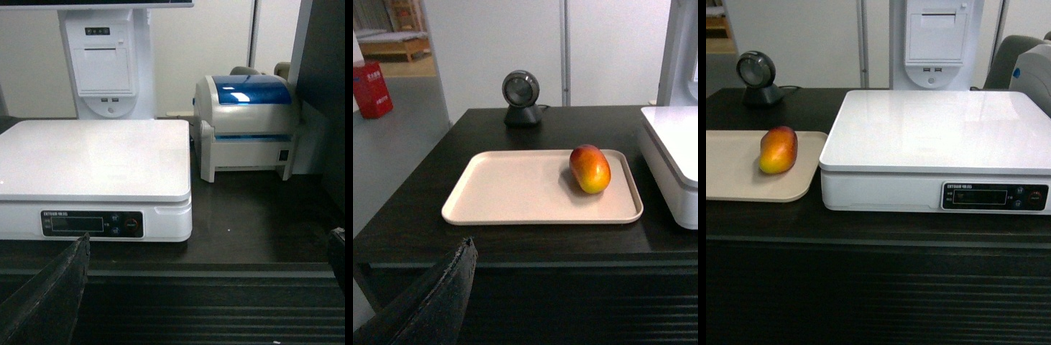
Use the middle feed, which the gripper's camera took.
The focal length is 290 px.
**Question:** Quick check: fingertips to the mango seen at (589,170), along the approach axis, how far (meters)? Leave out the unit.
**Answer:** 0.330

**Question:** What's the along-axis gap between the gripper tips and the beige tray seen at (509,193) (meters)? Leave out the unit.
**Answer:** 0.337

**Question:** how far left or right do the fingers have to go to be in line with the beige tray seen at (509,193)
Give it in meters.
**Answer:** 0.103 left

